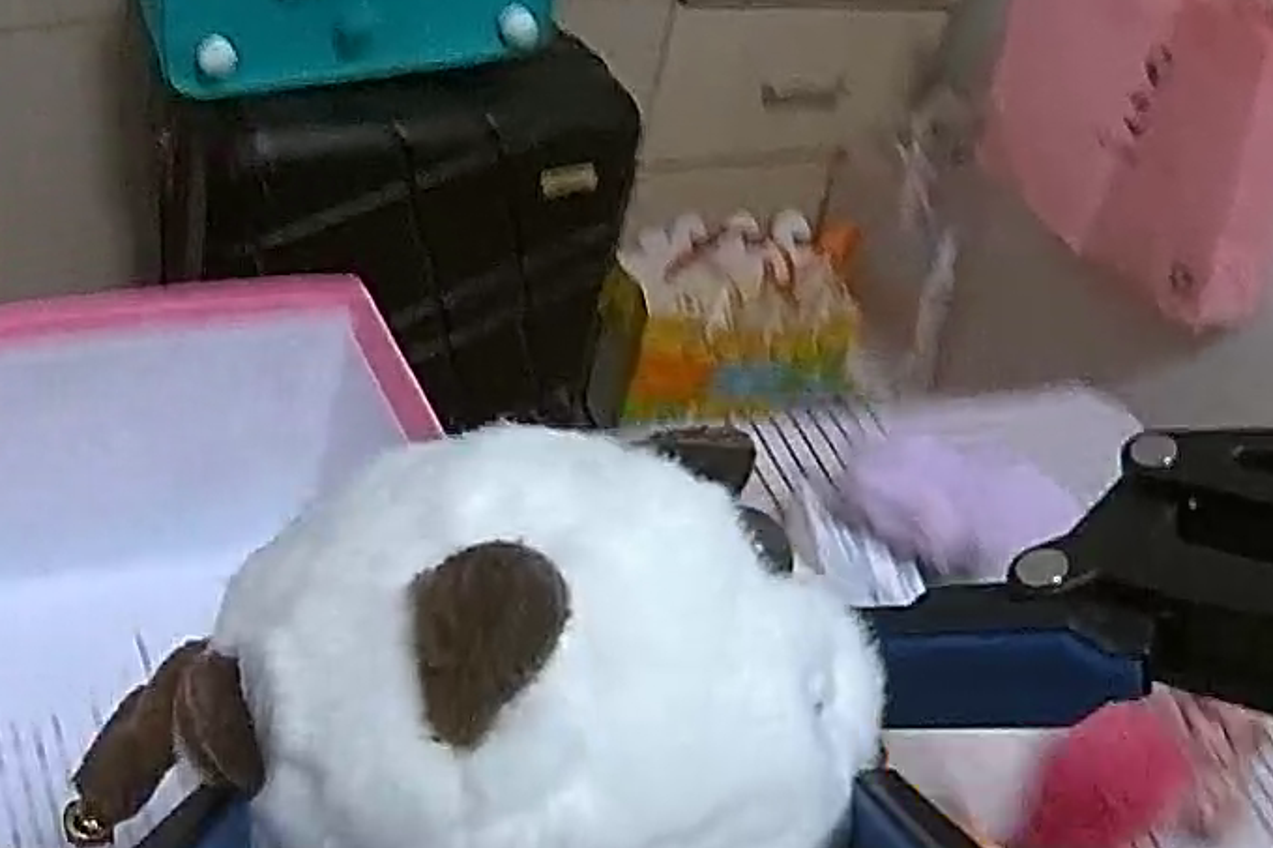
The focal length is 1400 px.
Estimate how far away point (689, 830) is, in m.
0.124
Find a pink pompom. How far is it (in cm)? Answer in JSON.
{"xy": [1094, 789], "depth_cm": 40.5}
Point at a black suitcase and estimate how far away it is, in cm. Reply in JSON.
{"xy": [401, 218], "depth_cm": 100.1}
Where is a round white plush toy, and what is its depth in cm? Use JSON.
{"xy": [551, 704], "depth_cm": 12.3}
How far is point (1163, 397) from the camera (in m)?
1.194
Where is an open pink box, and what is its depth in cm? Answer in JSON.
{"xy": [45, 321], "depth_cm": 37.4}
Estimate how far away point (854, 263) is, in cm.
147.5
